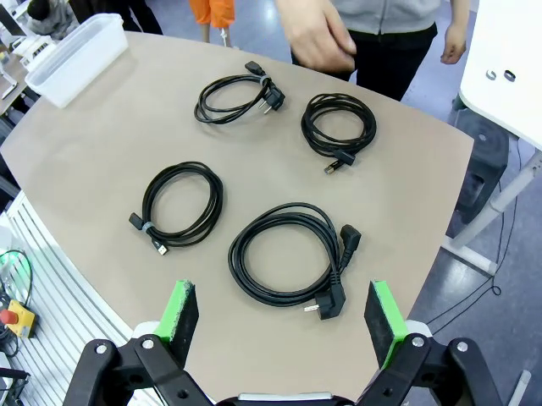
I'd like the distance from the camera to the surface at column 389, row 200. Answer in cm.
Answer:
45 centimetres.
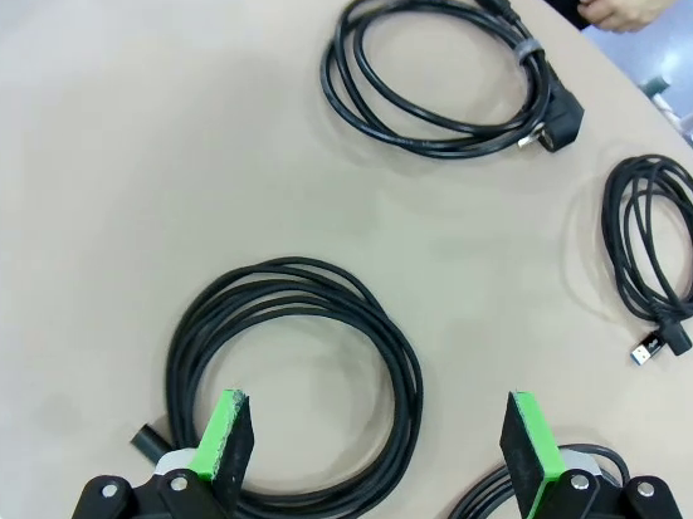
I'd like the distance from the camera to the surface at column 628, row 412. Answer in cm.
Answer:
28 centimetres.
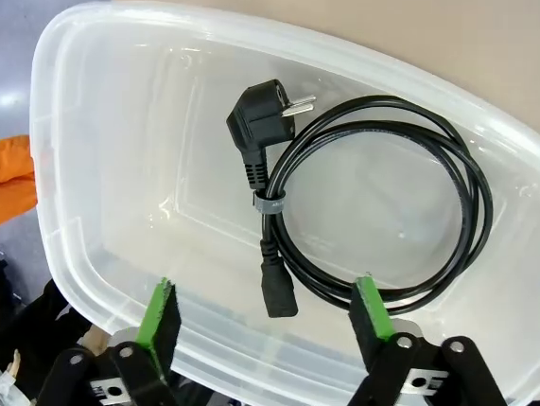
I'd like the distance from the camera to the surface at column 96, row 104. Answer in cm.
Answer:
18 centimetres.
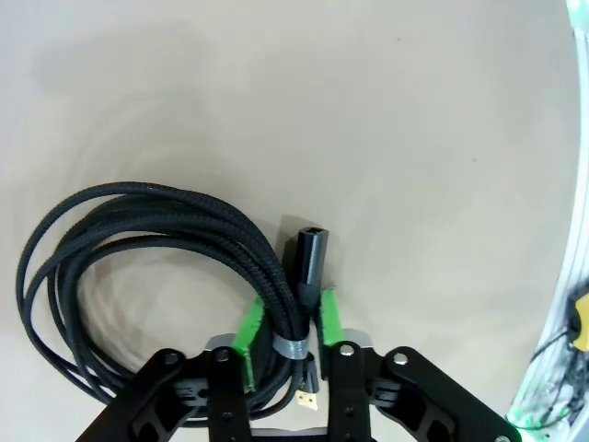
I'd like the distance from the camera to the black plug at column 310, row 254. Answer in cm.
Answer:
14 centimetres.
